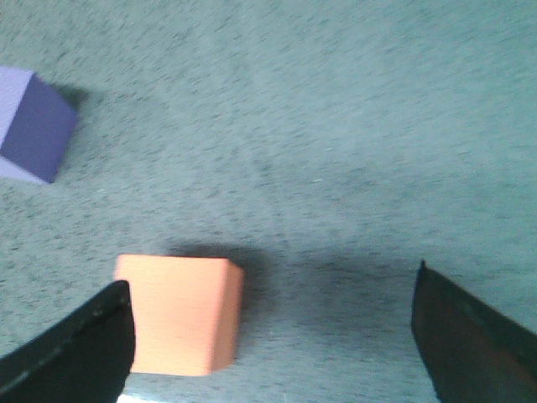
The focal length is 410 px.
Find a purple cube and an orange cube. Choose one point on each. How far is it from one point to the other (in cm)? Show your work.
Purple cube: pixel (38, 121), depth: about 28.0 cm
Orange cube: pixel (185, 298), depth: about 22.0 cm
Gap in the image plane: about 15.2 cm
Depth gap = 28.0 - 22.0 = 6.0 cm
Total distance = sqrt(gap in the image plane^2 + depth gap^2) = sqrt(15.2^2 + 6.0^2) = 16.3 cm
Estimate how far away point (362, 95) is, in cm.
31.8
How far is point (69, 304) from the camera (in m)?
0.28
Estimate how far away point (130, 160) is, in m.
0.32
